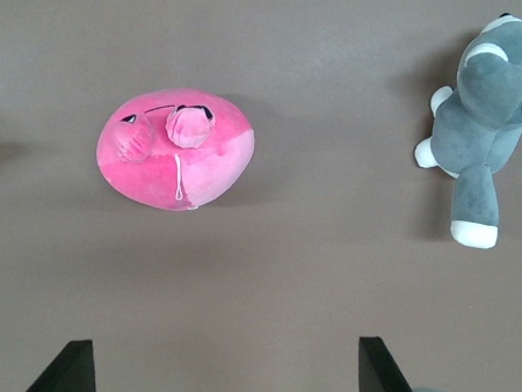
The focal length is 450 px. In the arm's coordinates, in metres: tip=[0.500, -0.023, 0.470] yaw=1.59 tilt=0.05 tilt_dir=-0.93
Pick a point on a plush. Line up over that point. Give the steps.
Plush: pixel (175, 146)
Going straight down, the gripper lands at: (258, 176)
Offset right in the image ~ -0.084 m
Offset up in the image ~ 0.054 m
Image right, in the arm's axes = (cos(yaw), sin(yaw)) = (cos(1.59), sin(1.59)) = (-0.019, 1.000)
Image up, in the arm's axes = (-sin(yaw), cos(yaw)) = (-1.000, -0.019)
Move = offset right * image right + offset up * image up = -0.084 * (-0.019, 1.000) + 0.054 * (-1.000, -0.019) = (-0.052, -0.085) m
Target = tip + move = (0.500, -0.023) + (-0.052, -0.085) = (0.448, -0.108) m
Length of the move = sqrt((-0.052)**2 + (-0.085)**2) = 0.100 m
Already lined up (within 0.02 m)? 0.100 >= 0.02, so no
